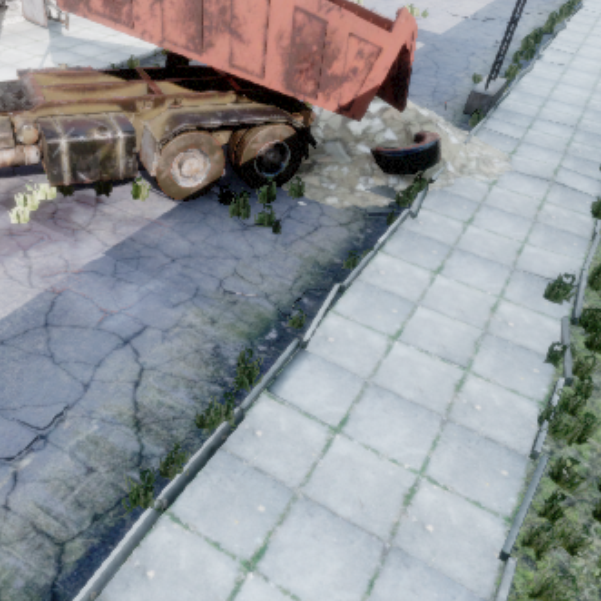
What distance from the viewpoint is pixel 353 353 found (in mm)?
7956

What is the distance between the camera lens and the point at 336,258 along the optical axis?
9710mm

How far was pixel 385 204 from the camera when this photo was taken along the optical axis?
11.4 meters

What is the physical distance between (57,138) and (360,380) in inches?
219

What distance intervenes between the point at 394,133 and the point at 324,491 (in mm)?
8506

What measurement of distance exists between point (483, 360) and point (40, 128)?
7.42m

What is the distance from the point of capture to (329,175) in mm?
11741

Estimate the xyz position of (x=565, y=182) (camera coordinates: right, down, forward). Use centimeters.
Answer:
(548, -246, 1340)

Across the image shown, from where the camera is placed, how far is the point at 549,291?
31.8 ft

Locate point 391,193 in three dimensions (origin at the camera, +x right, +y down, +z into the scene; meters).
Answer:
(1.66, -2.04, 11.66)

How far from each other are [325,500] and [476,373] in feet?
10.1

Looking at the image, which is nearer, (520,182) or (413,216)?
(413,216)

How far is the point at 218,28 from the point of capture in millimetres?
8541

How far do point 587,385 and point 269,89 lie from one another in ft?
22.6

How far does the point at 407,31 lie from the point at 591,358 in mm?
5935

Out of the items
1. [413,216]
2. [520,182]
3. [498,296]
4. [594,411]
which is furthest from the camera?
[520,182]

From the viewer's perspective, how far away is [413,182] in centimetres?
1143

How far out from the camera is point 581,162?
1459 cm

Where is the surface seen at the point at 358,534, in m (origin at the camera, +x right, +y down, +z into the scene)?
(0.54, 2.33, 5.83)

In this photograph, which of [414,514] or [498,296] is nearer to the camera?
[414,514]

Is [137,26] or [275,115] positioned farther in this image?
[275,115]

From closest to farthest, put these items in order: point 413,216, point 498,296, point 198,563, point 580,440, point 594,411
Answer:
point 198,563
point 580,440
point 594,411
point 498,296
point 413,216

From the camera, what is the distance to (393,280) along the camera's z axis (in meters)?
9.48
